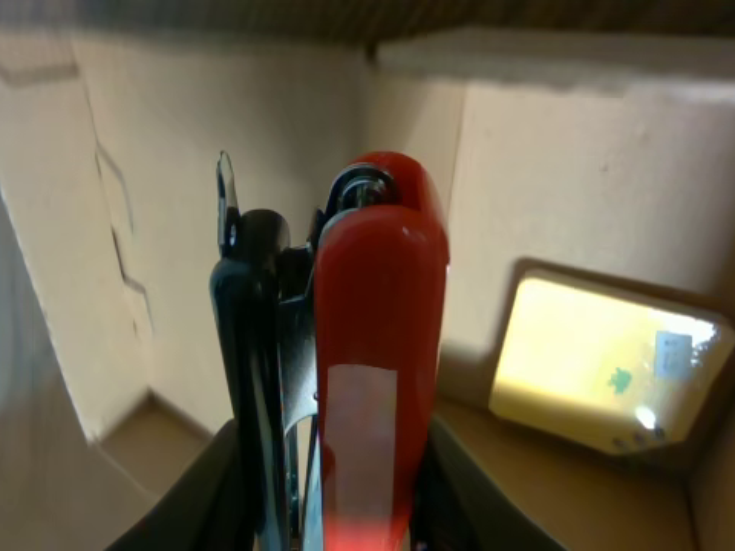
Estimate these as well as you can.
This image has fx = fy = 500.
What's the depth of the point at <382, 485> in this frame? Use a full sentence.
From the lens, the point at <382, 485> is about 7.4 centimetres away.
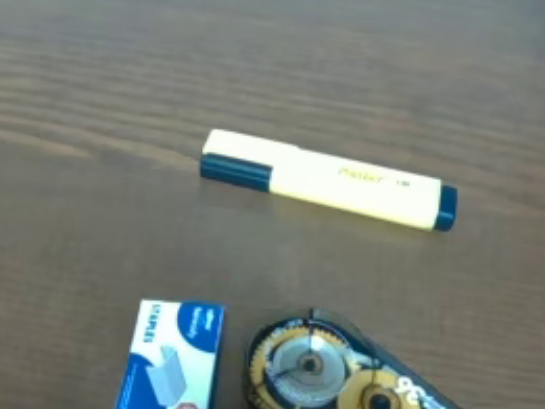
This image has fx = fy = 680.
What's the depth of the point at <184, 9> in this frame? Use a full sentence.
From the lens, the point at <184, 9> is about 41.8 centimetres away.
